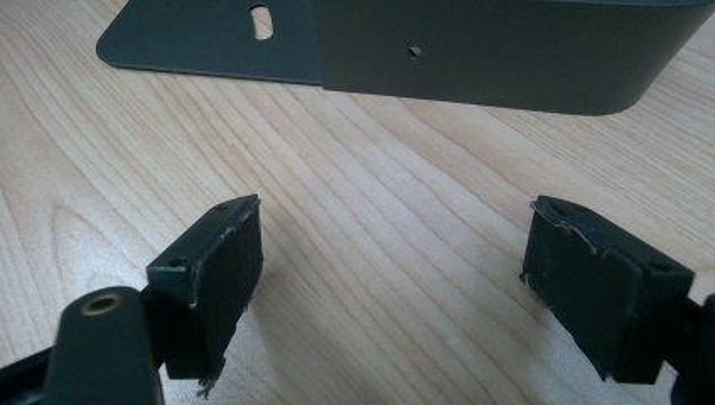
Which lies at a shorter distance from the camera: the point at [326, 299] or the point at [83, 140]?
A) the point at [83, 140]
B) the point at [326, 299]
B) the point at [326, 299]
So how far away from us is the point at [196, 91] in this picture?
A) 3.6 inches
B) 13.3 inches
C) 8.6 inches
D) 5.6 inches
D) 5.6 inches
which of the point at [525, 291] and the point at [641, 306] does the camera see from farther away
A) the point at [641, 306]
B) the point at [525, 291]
B) the point at [525, 291]
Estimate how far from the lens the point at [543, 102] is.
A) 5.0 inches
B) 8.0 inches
A) 5.0 inches
